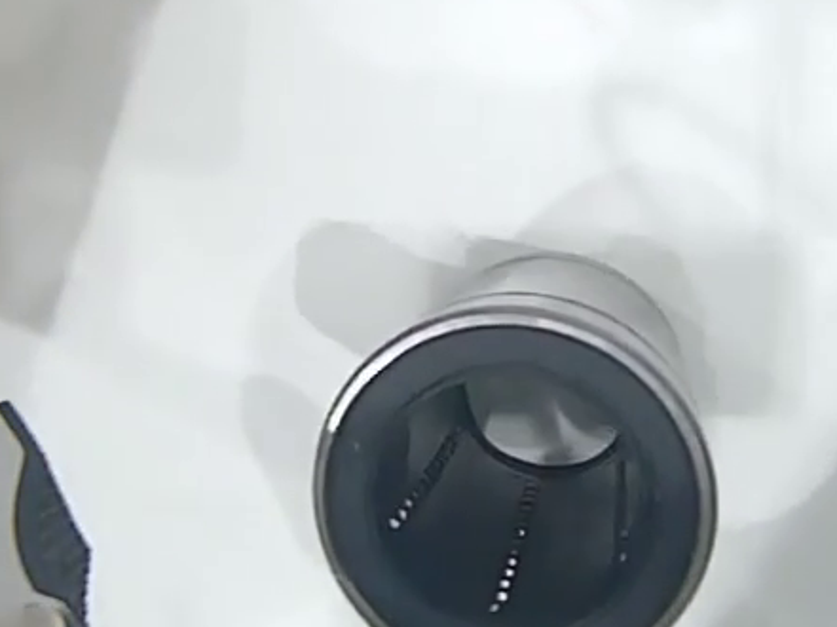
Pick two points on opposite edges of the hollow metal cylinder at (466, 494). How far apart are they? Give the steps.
Physical size ≈ 5.0 cm
Opposite edges: (323, 539), (697, 423)
Apparent size = sqrt((697 - 323)^2 + (539 - 423)^2) = 392 px
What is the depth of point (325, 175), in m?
0.180
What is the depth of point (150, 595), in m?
0.206
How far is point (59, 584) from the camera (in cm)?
9.6
